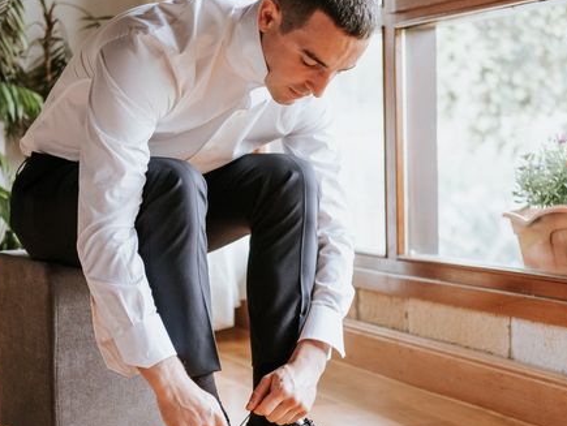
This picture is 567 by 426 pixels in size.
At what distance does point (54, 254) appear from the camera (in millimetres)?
1939

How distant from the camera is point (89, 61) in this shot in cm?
182

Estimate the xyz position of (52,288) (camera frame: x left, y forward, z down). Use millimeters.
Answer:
(417, 1906, 137)

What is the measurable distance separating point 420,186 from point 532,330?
60cm

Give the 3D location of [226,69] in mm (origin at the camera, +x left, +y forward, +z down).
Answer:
(97, 1787, -243)

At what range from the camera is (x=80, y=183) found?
1.62 metres

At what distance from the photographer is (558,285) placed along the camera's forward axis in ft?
7.13

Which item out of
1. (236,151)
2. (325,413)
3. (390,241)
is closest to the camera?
(236,151)

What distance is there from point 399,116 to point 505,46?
1.09 feet

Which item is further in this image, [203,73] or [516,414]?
[516,414]

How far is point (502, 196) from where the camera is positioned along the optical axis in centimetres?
256

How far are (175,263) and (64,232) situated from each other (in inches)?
12.1

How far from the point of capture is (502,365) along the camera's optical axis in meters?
2.30

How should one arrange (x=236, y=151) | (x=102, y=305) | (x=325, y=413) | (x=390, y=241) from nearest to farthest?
(x=102, y=305)
(x=236, y=151)
(x=325, y=413)
(x=390, y=241)

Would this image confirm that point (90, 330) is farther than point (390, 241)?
No

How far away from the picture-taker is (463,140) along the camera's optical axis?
105 inches

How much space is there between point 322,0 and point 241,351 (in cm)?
177

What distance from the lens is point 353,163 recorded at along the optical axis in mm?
3038

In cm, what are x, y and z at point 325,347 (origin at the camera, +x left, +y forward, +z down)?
(-7, 173, 22)

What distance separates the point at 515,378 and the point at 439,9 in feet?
2.96

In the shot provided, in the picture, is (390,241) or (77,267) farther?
(390,241)

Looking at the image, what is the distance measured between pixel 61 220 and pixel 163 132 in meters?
0.24

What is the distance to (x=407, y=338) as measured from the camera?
104 inches
